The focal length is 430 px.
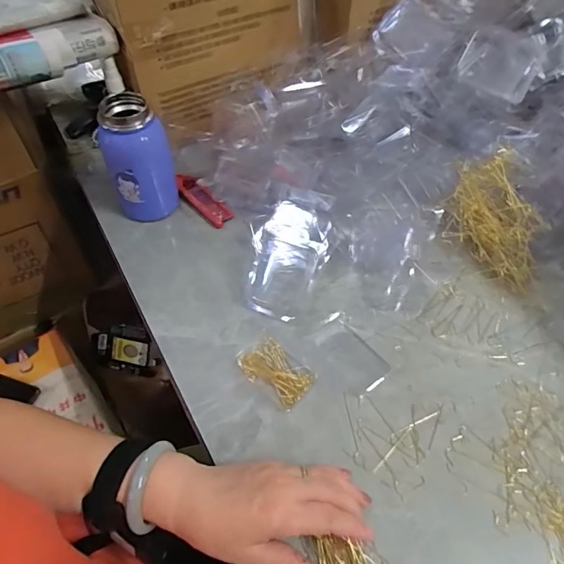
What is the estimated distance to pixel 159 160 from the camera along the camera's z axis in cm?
49.7

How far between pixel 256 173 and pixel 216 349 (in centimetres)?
22.5

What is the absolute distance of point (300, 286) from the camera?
1.617ft

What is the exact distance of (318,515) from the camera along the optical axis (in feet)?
1.030

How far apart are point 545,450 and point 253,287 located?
0.325m

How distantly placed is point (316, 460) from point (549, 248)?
40.4 centimetres

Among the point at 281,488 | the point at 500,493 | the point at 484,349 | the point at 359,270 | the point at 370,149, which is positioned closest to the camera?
the point at 281,488

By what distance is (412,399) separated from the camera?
0.421 m

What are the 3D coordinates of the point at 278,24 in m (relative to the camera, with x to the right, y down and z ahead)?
(-0.005, -0.368, 0.616)

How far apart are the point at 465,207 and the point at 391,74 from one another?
0.702 feet

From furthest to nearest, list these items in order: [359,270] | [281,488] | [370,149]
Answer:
[370,149], [359,270], [281,488]

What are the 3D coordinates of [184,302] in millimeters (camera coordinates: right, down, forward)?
(-110, 24, 487)

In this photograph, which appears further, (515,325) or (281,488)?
(515,325)

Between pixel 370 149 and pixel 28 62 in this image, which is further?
pixel 370 149

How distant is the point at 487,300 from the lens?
0.498 m

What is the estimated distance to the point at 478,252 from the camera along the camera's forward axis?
0.524m

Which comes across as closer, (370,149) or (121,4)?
(121,4)

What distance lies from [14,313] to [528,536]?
0.843 m

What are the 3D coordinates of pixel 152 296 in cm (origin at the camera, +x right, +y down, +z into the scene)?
(-14.8, 1.7, 49.0)

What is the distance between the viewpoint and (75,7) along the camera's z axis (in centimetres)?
52.7

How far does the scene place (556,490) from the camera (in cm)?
37.3

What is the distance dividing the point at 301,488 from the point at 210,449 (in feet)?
0.328

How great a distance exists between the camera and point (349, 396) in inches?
16.62
